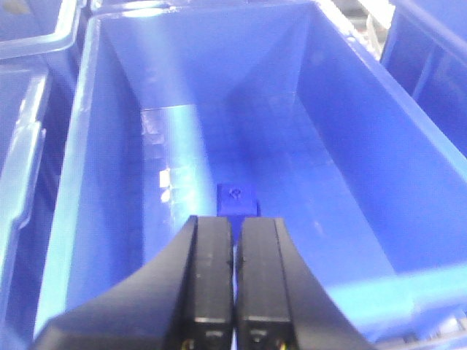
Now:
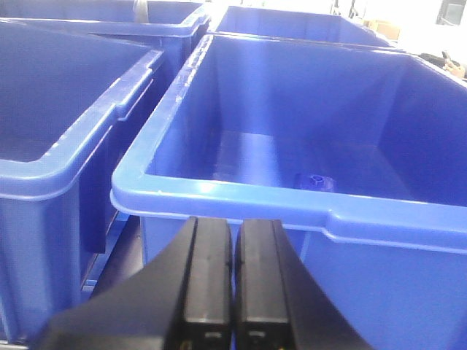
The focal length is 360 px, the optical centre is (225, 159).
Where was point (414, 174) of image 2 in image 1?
[329, 132]
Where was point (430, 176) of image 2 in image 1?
[341, 138]
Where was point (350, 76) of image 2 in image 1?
[259, 32]
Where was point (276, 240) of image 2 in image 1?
on the gripper
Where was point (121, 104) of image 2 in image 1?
[17, 212]
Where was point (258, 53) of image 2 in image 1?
[157, 27]
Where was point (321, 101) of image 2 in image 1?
[234, 62]
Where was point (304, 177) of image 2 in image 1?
[225, 189]
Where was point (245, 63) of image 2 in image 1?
[146, 41]
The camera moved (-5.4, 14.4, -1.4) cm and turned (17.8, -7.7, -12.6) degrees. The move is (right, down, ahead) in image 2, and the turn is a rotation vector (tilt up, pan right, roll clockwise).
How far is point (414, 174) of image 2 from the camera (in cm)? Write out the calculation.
Match in image 1: (329, 132)
Lens distortion: small
Corrected for the turn = (329, 132) rotated by (-17.8, 7.7, 12.6) degrees = (380, 278)
Shift in y = 278 − 174 = 104 px
Pixels from centre = 278 − 159 = 119 px
Depth = (focal length × move down − pixels from centre × move ahead) ÷ shift = (360 × 14.4 − 119 × (-1.4)) ÷ 104 = (5184 − (-166.6)) ÷ 104 = 5350.6 ÷ 104 = 51.4 cm
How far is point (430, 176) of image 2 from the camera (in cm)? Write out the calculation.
Match in image 1: (341, 138)
Lens distortion: small
Corrected for the turn = (341, 138) rotated by (-17.8, 7.7, 12.6) degrees = (393, 288)
Shift in y = 288 − 176 = 112 px
Pixels from centre = 288 − 159 = 129 px
Depth = (focal length × move down − pixels from centre × move ahead) ÷ shift = (360 × 14.4 − 129 × (-1.4)) ÷ 112 = (5184 − (-180.6)) ÷ 112 = 5364.6 ÷ 112 = 47.9 cm
